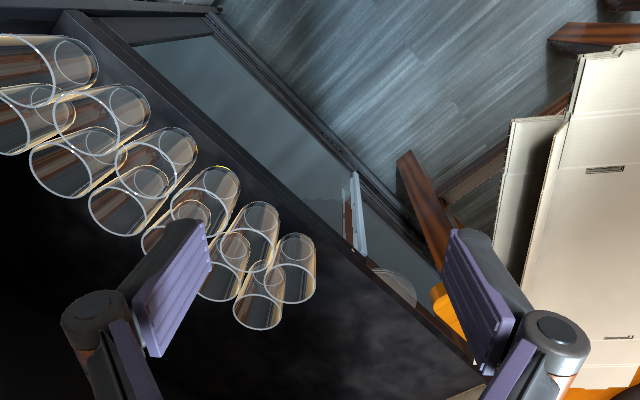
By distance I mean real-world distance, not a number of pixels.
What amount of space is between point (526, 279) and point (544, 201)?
8.9 cm

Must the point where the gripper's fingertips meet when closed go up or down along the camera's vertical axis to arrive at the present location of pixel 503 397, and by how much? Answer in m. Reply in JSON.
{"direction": "down", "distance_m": 0.022}

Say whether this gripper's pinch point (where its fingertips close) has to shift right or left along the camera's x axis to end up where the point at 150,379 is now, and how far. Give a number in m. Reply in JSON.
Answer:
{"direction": "left", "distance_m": 0.039}

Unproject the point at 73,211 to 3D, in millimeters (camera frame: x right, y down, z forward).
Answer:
(-285, 13, 391)

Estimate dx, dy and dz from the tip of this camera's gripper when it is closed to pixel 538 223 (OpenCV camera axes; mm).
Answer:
(194, 1, 168)

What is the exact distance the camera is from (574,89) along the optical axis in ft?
0.901

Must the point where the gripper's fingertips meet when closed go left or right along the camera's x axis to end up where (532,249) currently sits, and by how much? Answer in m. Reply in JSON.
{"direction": "right", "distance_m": 0.197}

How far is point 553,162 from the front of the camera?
0.279m

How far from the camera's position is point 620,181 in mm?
307

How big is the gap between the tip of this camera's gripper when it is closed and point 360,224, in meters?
0.388

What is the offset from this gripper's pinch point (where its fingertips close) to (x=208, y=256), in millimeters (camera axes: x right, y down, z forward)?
(-47, 3, 2)

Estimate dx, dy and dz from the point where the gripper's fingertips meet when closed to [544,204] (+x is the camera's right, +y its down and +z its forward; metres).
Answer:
(0.197, -0.016, 0.165)

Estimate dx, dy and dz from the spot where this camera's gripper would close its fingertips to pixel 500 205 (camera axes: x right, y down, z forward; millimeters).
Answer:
(172, -14, 192)

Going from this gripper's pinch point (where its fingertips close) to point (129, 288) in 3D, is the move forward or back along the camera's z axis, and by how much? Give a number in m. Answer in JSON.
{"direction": "back", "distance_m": 0.037}

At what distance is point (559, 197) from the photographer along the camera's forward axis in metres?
0.317

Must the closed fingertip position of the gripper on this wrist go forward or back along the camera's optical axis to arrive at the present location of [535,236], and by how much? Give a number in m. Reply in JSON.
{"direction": "forward", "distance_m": 0.175}

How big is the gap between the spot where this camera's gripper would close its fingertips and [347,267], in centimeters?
28.3

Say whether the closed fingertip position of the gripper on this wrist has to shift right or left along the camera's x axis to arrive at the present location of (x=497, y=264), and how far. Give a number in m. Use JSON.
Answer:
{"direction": "right", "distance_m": 0.055}
